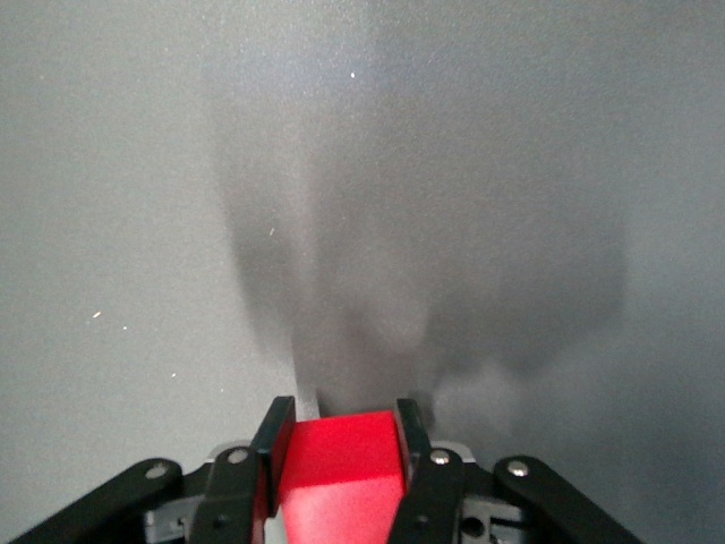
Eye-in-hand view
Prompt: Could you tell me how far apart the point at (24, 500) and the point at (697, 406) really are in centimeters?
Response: roughly 27.7 cm

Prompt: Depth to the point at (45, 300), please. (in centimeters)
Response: roughly 17.2 cm

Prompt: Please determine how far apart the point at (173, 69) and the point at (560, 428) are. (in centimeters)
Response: roughly 19.1 cm

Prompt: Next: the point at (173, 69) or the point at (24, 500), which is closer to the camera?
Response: the point at (173, 69)

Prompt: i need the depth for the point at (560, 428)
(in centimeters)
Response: roughly 16.4 cm

